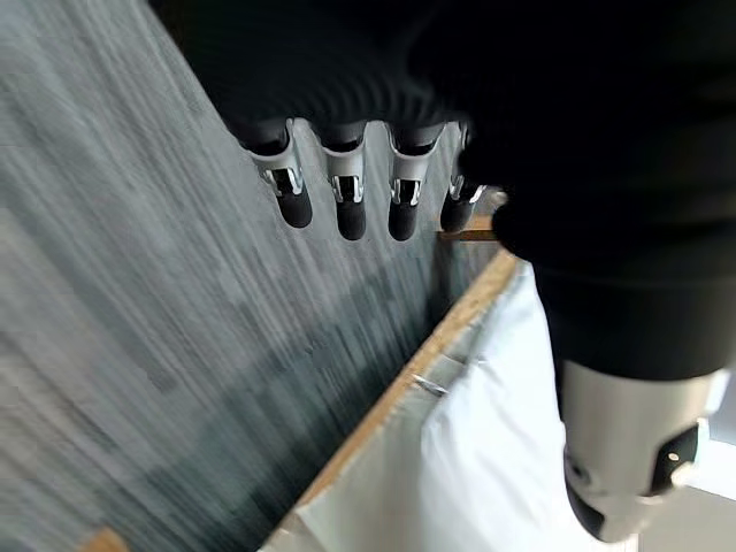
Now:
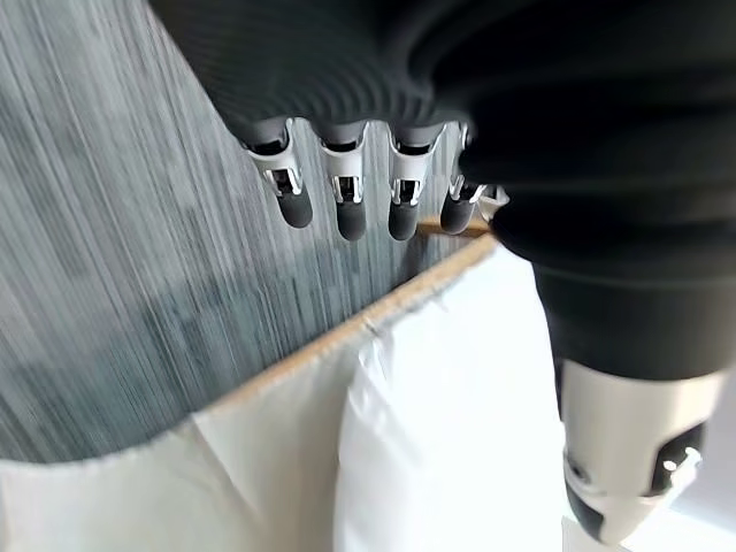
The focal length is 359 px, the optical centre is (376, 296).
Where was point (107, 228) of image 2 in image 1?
[182, 344]
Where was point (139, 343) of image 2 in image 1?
[227, 424]
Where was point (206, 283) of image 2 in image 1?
[268, 359]
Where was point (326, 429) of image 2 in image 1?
[406, 494]
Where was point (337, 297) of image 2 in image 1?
[378, 327]
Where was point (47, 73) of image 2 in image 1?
[105, 240]
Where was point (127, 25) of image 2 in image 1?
[156, 175]
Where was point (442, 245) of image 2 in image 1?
[466, 245]
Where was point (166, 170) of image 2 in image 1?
[216, 280]
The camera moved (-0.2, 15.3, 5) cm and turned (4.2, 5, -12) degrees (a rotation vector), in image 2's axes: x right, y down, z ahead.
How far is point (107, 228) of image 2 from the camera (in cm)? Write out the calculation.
Match in image 1: (182, 344)
Lens distortion: small
Without the rotation = (182, 344) rotated by (-4.2, -5, 12) degrees = (129, 327)
Disparity in y = 327 - 228 = 99 px
Pixels from centre = 327 - 296 = 31 px
Depth = (focal length * move down - pixels from centre * move ahead) / disparity = (359 * 15.3 - 31 * 5) / 99 = (5492.7 - 155) / 99 = 5337.7 / 99 = 53.9 cm
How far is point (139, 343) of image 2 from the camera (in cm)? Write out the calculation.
Match in image 1: (227, 424)
Lens distortion: small
Without the rotation = (227, 424) rotated by (-4.2, -5, 12) degrees = (156, 421)
Disparity in y = 421 - 343 = 78 px
Pixels from centre = 421 - 296 = 125 px
Depth = (focal length * move down - pixels from centre * move ahead) / disparity = (359 * 15.3 - 125 * 5) / 78 = (5492.7 - 625) / 78 = 4867.7 / 78 = 62.4 cm
